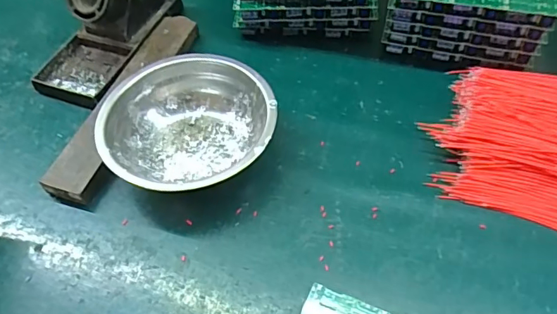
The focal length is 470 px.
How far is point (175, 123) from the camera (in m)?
0.343
